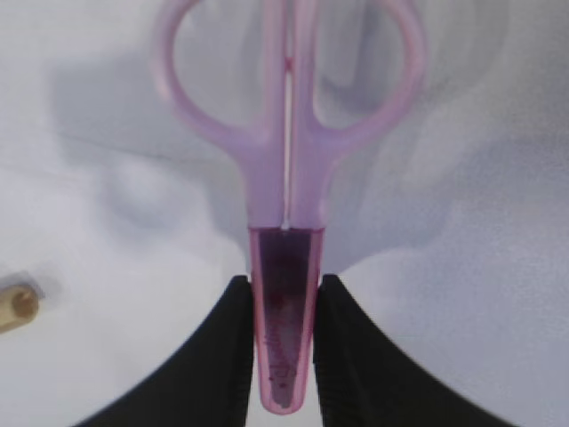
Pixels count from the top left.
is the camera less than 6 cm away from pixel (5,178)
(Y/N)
N

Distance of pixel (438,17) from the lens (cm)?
10.2

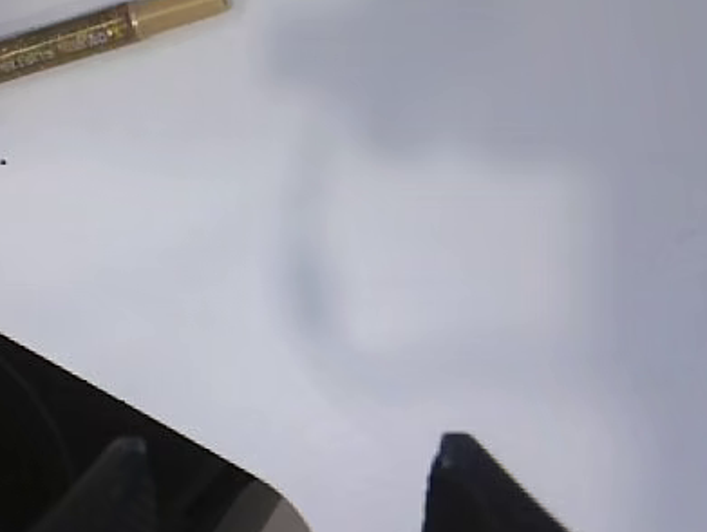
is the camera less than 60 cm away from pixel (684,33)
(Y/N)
Y

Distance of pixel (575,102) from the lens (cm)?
30.5

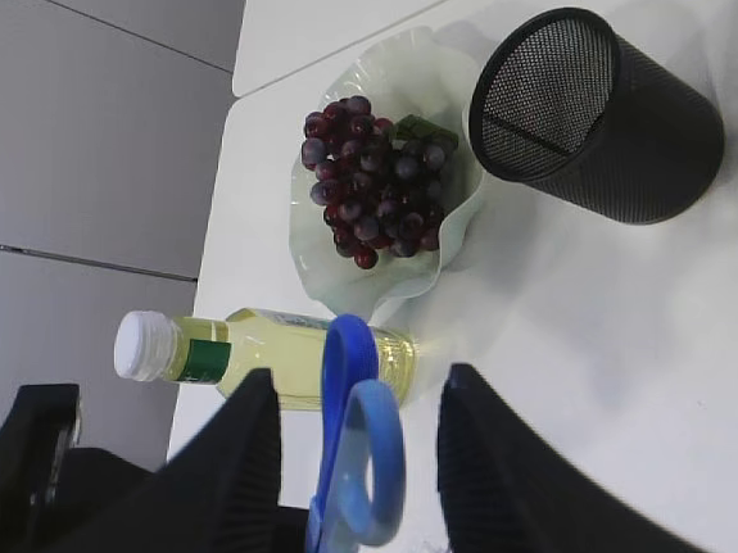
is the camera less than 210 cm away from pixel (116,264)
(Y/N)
Y

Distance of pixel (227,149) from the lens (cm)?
80.3

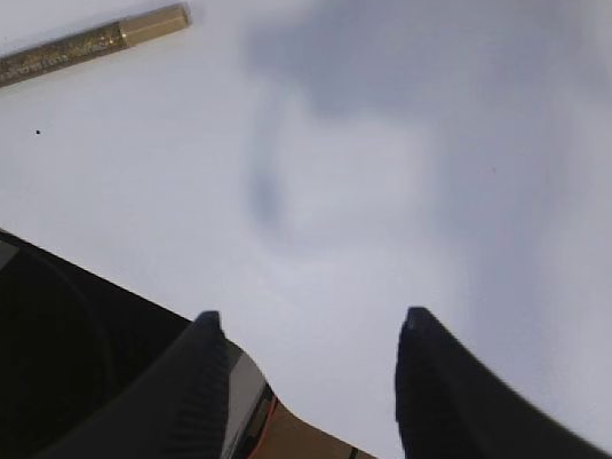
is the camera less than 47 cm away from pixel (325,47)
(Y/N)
Y

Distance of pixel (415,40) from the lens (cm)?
28.1

